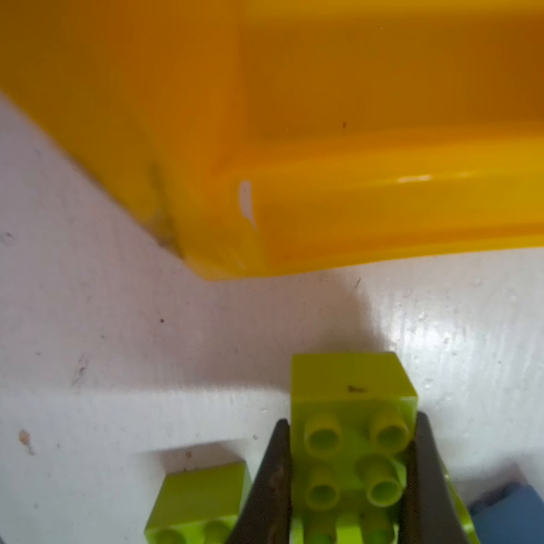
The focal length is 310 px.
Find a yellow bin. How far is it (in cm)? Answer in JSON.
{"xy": [345, 121], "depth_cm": 8.1}
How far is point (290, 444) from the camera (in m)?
0.075
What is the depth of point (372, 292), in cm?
10.1
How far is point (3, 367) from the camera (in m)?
0.099
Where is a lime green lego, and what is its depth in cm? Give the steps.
Location: (354, 393)
Endpoints: (291, 448), (405, 448)
Size in the image = 405 − 291 = 114 px
Actual size ≈ 2.7 cm
Distance from the camera = focal length × actual size / size in the image = 310 × 2.7 / 114 = 7.3 cm
